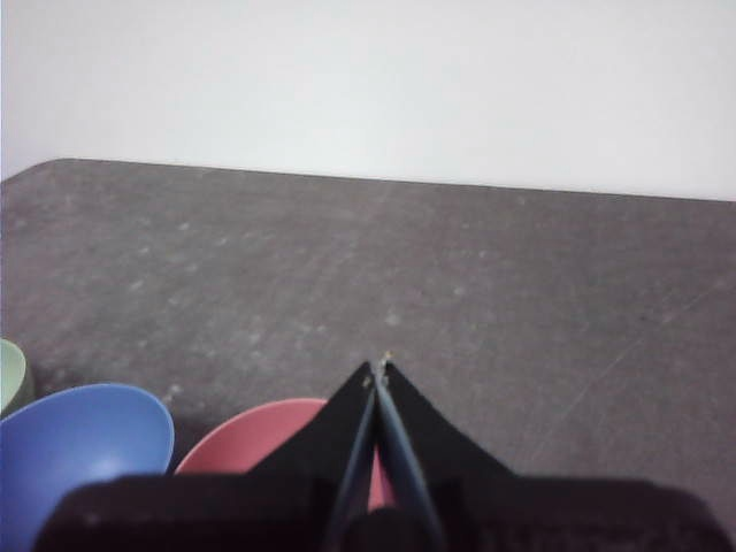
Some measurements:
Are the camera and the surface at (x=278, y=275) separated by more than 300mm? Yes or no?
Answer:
yes
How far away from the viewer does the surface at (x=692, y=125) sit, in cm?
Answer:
In camera coordinates, the surface at (x=692, y=125) has a depth of 69.3cm.
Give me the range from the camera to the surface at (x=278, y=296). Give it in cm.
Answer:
In this image, the depth of the surface at (x=278, y=296) is roughly 59.6cm.
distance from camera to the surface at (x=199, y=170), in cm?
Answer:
In camera coordinates, the surface at (x=199, y=170) has a depth of 90.2cm.
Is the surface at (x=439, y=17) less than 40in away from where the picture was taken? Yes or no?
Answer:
yes
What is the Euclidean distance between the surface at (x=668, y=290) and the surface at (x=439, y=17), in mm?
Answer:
The distance separating the surface at (x=668, y=290) and the surface at (x=439, y=17) is roughly 449mm.
